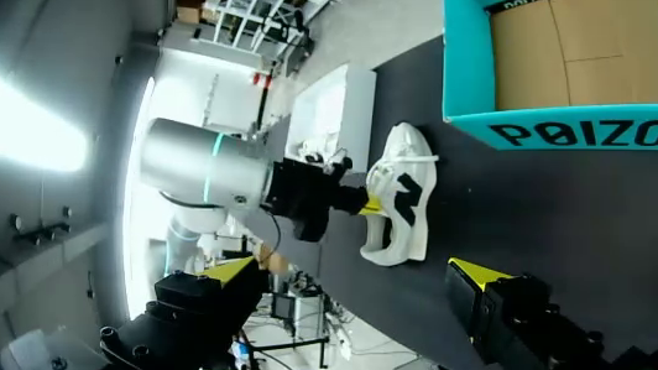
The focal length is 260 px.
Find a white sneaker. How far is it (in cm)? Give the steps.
Position in the image: (403, 178)
Endpoints: (395, 264), (405, 123)
Apparent span = √((405 − 395)² + (264 − 123)²) = 141 px
Real span ≈ 27.5 cm
Depth = focal length × real span / apparent span = 260 × 27.5 / 141 = 50.7 cm
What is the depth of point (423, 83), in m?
0.563
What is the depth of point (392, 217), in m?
0.460
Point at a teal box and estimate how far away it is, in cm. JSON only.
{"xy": [505, 131], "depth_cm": 29.4}
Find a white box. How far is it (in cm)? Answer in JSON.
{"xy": [332, 113], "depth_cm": 89.2}
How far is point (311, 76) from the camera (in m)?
3.339
